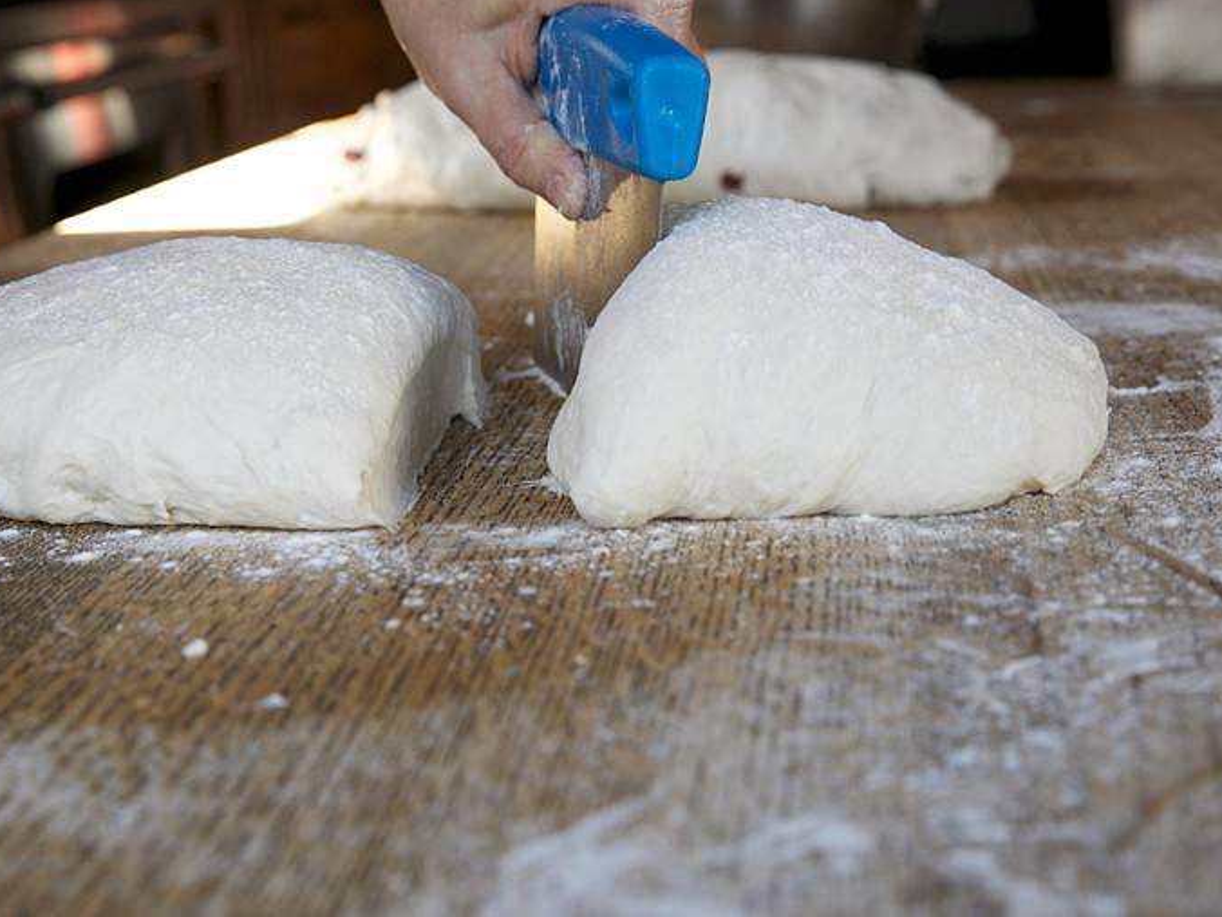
Give the 3D distance separating the blue plastic handle located at (622,91) and the ball of white dough located at (187,389). Answer in inches. Leave out the unit.
6.8
Measure longest side of the bread dough located at (738,154). Answer in inches. Leave out the unit.
13.9
From the camera, how far is the metal scraper blade located at (588,261) in inches? Leave out the unit.
34.5
What's the distance from my viewpoint to the dough scraper located at (620,161) in inches? Leave out the unit.
31.4
Guess how far the ball of white dough located at (187,389) is from the lens. Answer in inches. Leave out the unit.
31.4
